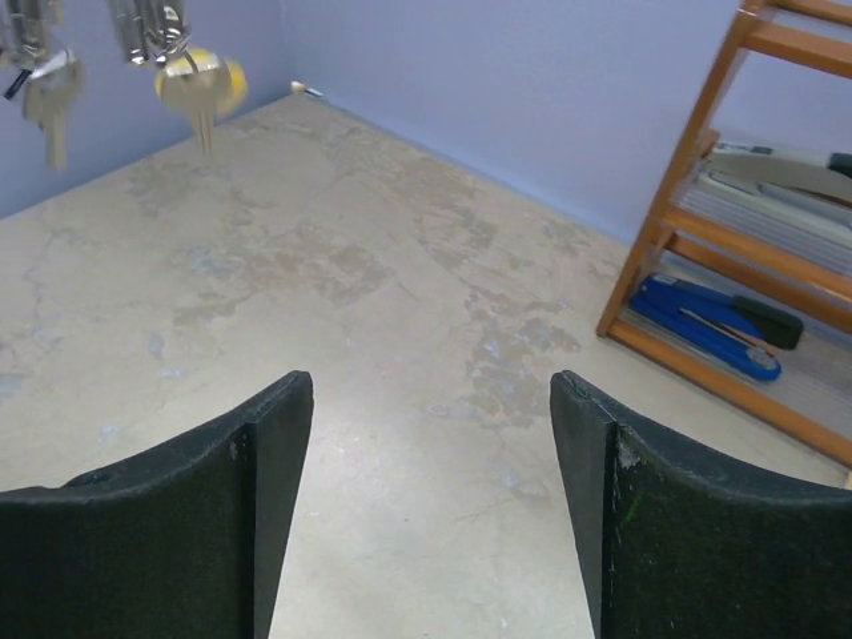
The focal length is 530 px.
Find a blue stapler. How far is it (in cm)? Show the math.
Pixel: (714, 320)
Edge pixels: (700, 348), (726, 296)
Size in the image = √((726 - 700)² + (348 - 296)²) = 58 px
Real size ≈ 5.6 cm
Depth = focal length · real size / size in the image = 530 · 5.6 / 58 = 51.2 cm
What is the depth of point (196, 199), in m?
0.638
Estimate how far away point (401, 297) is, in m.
0.551
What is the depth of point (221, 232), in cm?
60.1
